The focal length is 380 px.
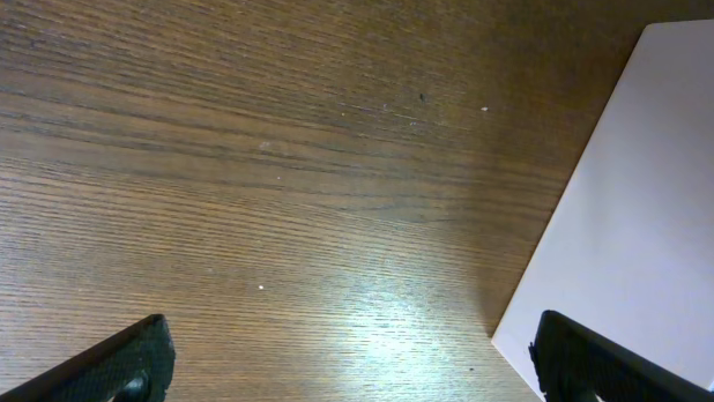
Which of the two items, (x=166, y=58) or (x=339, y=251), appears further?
(x=339, y=251)

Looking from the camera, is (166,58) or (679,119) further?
(679,119)

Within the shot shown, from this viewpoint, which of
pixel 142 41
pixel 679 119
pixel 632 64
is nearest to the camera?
pixel 142 41

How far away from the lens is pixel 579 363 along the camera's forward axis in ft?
0.253

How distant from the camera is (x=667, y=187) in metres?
0.157

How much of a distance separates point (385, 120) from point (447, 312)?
0.385ft

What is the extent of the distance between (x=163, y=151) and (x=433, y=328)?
0.544 feet

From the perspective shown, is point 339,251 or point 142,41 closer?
point 142,41

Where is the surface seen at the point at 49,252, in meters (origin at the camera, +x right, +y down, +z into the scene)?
(-0.118, 0.020, 0.143)

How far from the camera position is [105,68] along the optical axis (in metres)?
0.127

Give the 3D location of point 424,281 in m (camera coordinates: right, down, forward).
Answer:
(0.036, 0.043, 0.200)

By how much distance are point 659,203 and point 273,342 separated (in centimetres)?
18.6

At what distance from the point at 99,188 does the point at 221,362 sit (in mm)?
98

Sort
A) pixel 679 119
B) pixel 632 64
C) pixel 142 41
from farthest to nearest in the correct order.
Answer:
1. pixel 632 64
2. pixel 679 119
3. pixel 142 41

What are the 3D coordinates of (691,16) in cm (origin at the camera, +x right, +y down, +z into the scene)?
(17.0, -9.3, 18.9)

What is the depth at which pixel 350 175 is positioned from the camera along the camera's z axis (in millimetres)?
167

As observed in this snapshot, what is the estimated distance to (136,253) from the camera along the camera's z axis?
15.2cm

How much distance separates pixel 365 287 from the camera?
19.1 cm

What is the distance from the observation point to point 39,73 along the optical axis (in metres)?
0.122

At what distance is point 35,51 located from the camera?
120 millimetres

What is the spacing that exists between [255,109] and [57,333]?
0.125 m

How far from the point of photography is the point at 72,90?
126 mm
